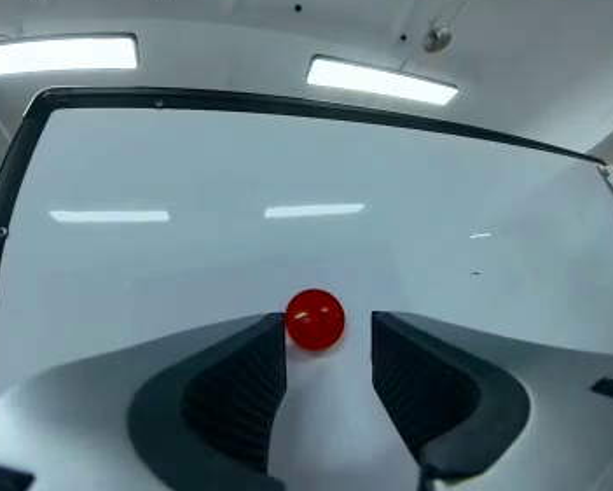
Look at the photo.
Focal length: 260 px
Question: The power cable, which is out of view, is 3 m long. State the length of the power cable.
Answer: 3 m

Question: camera to the spot at (313, 322) distance pls
Answer in millimetres.
Answer: 130 millimeters

Question: What's the as-the-crow-flies distance from the spot at (327, 238) to the spot at (313, 322)? Answer in millimetres.
Answer: 52 millimeters

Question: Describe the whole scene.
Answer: Two gripper fingers with dark ribbed pads reach toward a glossy white board with a black frame. A shiny red round object sits on the board near the gap between the fingers. Bright rectangular lights hang on the ceiling above, and their reflections show on the board.

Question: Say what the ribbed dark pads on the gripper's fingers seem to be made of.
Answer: Black rubber or soft plastic

Question: Estimate the camera's range to the spot at (280, 189). Answer in millimetres.
Answer: 164 millimeters

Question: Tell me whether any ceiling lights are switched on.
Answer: Yes, the rectangular ceiling lights are on.

Question: Note to self: check how much farther the spot at (142, 37) is from the camera than the spot at (215, 261). Answer in millimetres.
Answer: 1349 millimeters

